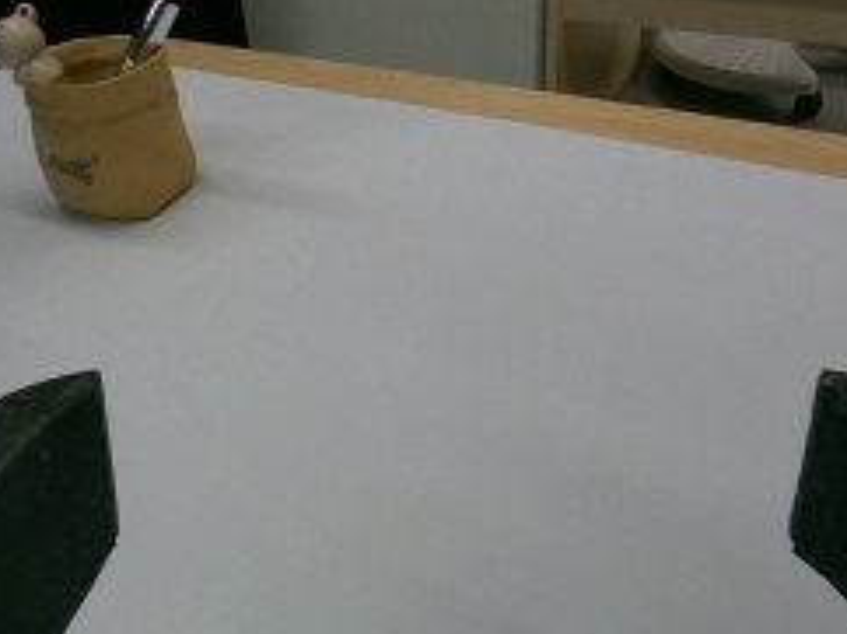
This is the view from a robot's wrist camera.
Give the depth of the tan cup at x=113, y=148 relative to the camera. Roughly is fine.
39 centimetres
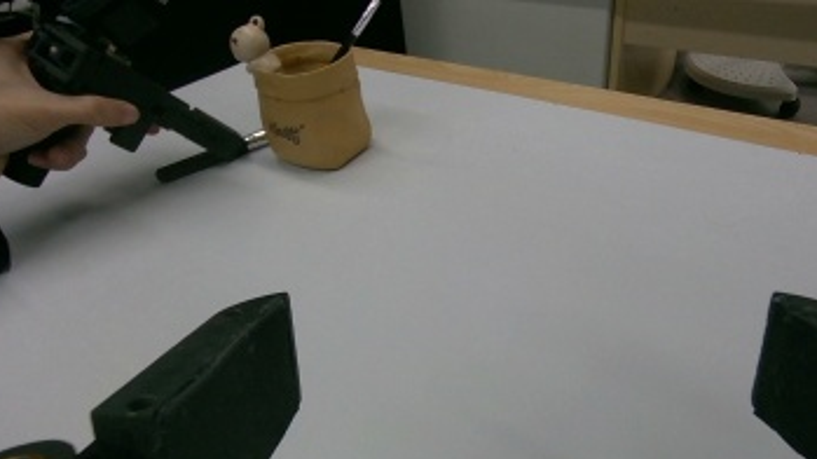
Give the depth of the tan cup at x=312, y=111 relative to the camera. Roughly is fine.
37 centimetres
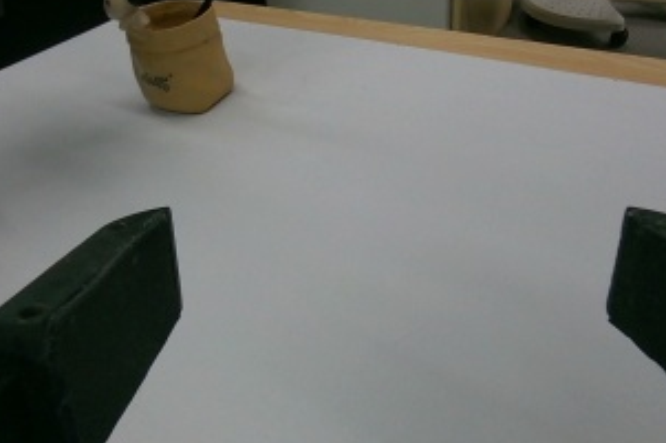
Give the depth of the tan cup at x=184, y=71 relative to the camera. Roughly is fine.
39 centimetres
